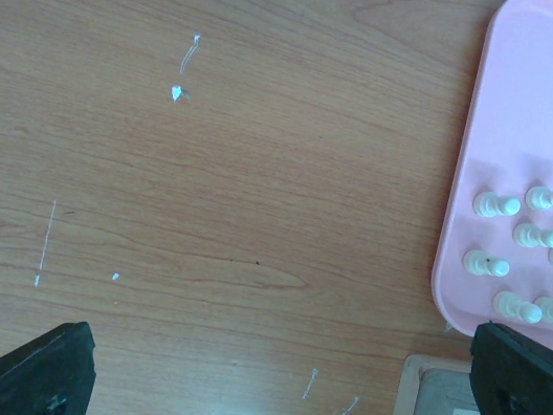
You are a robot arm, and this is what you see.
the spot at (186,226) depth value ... 231 mm.
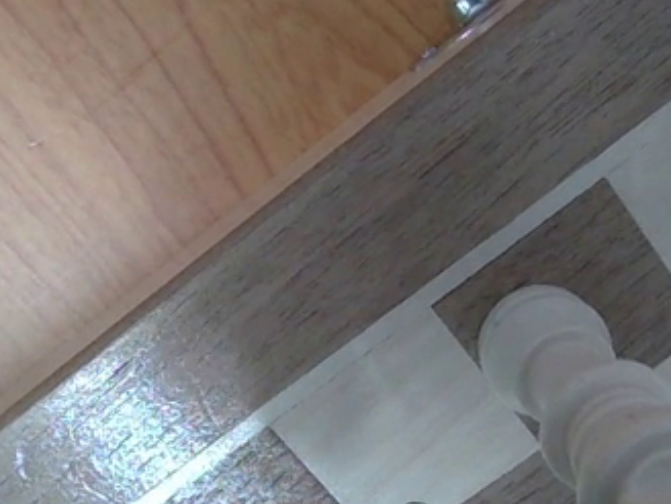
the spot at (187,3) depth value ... 129 mm.
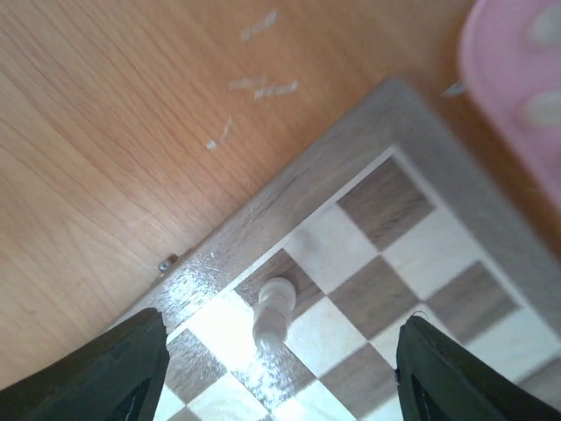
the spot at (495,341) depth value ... 154 mm.
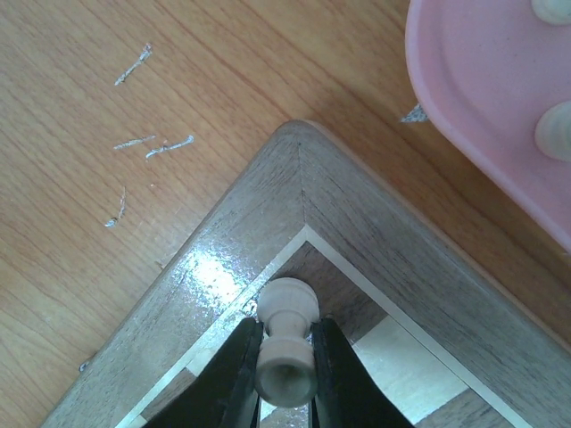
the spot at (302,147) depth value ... 89 mm.
